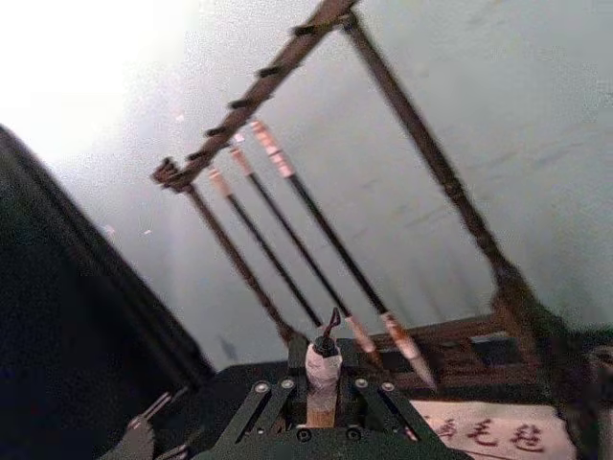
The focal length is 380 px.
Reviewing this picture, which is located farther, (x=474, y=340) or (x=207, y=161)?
(x=474, y=340)

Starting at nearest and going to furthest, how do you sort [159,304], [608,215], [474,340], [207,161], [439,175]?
[439,175]
[608,215]
[207,161]
[474,340]
[159,304]

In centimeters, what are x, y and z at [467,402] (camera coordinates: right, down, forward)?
(15.4, 16.1, 35.2)

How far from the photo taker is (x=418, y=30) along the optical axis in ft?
0.994

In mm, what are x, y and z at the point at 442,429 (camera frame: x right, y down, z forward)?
(126, 182, 341)

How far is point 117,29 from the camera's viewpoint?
523mm

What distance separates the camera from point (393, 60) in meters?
0.327

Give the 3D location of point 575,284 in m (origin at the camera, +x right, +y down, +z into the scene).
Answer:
(0.241, 0.048, 0.332)

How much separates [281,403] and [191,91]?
0.476m

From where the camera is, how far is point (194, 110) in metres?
0.521

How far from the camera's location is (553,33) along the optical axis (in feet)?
0.839

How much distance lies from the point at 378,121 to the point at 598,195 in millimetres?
190

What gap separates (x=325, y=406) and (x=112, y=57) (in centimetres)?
60.9

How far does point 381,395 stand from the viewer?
0.433 ft

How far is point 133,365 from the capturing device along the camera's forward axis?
0.917m

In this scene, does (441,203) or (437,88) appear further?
(441,203)

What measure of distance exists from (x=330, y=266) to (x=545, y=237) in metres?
0.259

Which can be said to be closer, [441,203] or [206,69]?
[441,203]

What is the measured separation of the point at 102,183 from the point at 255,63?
1.813 feet

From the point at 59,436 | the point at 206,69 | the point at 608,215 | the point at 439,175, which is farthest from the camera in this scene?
the point at 59,436

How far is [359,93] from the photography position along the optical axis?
0.363m

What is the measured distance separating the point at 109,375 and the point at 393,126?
872 millimetres

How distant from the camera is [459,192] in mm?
233
